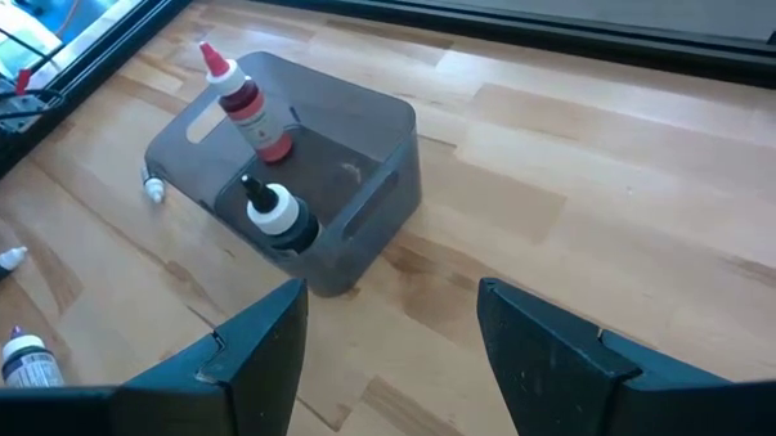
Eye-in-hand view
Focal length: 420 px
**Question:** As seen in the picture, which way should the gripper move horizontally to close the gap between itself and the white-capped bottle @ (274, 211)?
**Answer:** left

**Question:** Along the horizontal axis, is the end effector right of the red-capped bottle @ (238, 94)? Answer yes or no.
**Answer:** yes

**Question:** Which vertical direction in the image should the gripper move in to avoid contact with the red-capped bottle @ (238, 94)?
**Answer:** down

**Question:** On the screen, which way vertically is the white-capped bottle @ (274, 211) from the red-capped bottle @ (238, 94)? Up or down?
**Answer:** down

